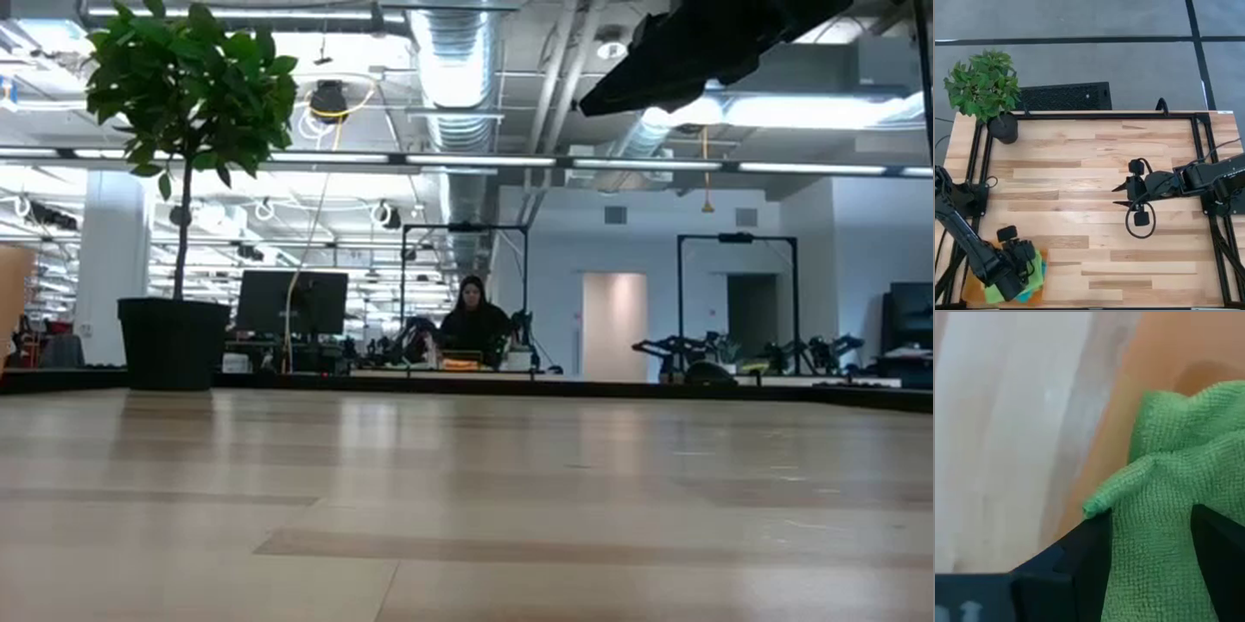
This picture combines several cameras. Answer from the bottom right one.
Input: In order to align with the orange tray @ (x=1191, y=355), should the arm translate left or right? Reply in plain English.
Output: right
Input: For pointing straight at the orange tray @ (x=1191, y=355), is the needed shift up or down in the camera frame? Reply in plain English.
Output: Head up to aim at the orange tray @ (x=1191, y=355).
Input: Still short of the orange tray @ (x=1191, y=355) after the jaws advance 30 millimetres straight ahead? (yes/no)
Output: yes
